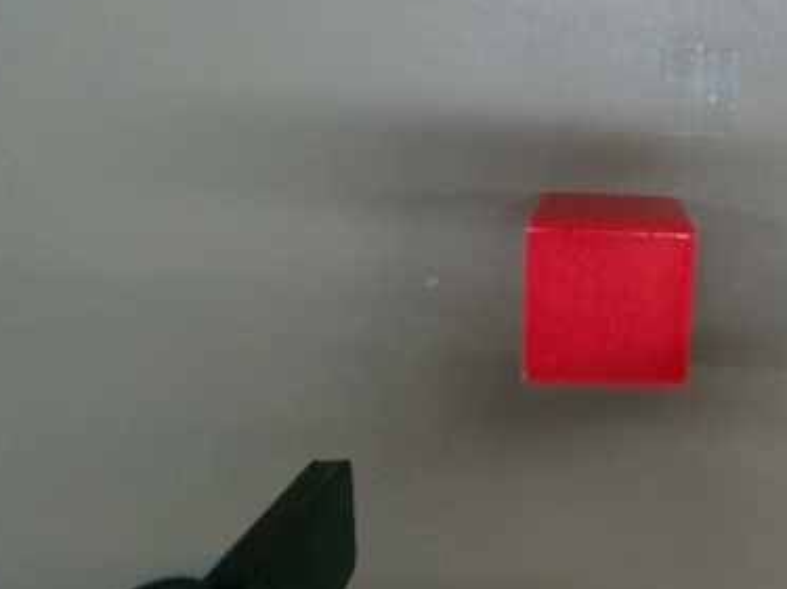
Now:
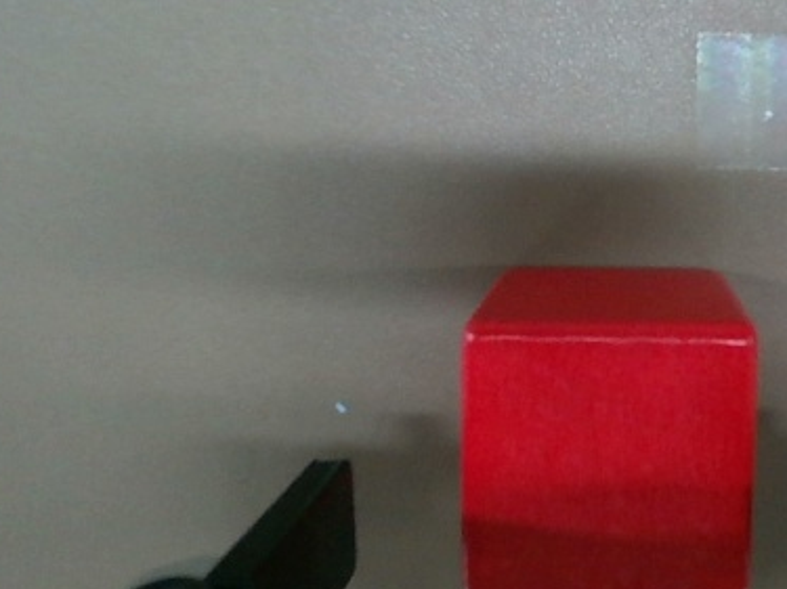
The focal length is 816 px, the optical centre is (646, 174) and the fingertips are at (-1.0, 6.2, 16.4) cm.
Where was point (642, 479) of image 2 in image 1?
[626, 313]
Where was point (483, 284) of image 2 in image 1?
[528, 201]
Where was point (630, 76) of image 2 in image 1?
[624, 72]
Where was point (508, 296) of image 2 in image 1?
[552, 206]
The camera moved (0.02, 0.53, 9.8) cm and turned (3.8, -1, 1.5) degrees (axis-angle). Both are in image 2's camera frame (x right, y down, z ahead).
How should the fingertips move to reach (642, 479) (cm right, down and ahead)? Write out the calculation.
Same point in image 1: (626, 313)
Lens distortion: small
Corrected for the turn = (626, 313) rotated by (-3.8, 1, -1.5) degrees = (644, 370)
Parallax in y = 370 − 479 = -109 px
Pixels from centre = 370 − 174 = 196 px
Depth = (focal length × move down − pixels from centre × move ahead) / parallax = (816 × 0.53 − 196 × 9.8) / (-109) = (432.48 − 1920.8) / (-109) = -1488.32 / (-109) = 13.7 cm
Right of the camera = (x − centre x) × depth / focal length = (642 − 646) × 13.7 / 816 = -0.1 cm
Down from the camera = (y − centre y) × depth / focal length = (479 − 174) × 13.7 / 816 = 5.1 cm
Offset = (right, down, depth) − fingertips = (-0.1, 5.1, 13.7) − (-1.0, 6.2, 16.4) = (0.9, -1.1, -2.7) cm
Between the fingers? maybe
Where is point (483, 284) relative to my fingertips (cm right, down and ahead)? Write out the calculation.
Same point in image 1: (528, 201)
Lens distortion: small
Corrected for the turn = (528, 201) rotated by (-3.8, 1, -1.5) degrees = (543, 258)
Parallax in x = 543 − 483 = 60 px
Pixels from centre = 543 − 646 = -103 px
Depth = (focal length × move right − pixels from centre × move ahead) / parallax = (816 × 0.02 − (-103) × 9.8) / 60 = (16.32 − (-1009.4)) / 60 = 1025.72 / 60 = 17.1 cm
Right of the camera = (x − centre x) × depth / focal length = (483 − 646) × 17.1 / 816 = -3.4 cm
Down from the camera = (y − centre y) × depth / focal length = (284 − 174) × 17.1 / 816 = 2.3 cm
Offset = (right, down, depth) − fingertips = (-3.4, 2.3, 17.1) − (-1.0, 6.2, 16.4) = (-2.4, -3.9, 0.7) cm
Between the fingers? no
